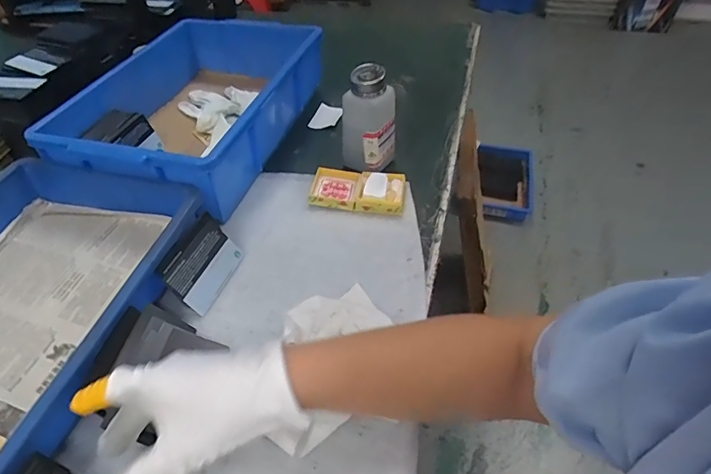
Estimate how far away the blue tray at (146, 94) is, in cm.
63.1
